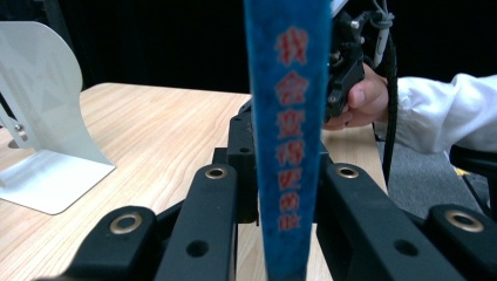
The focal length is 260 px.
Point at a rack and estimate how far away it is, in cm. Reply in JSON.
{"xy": [43, 170], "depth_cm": 32.4}
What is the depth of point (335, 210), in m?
0.070
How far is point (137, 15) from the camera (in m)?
1.079
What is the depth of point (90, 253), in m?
0.050
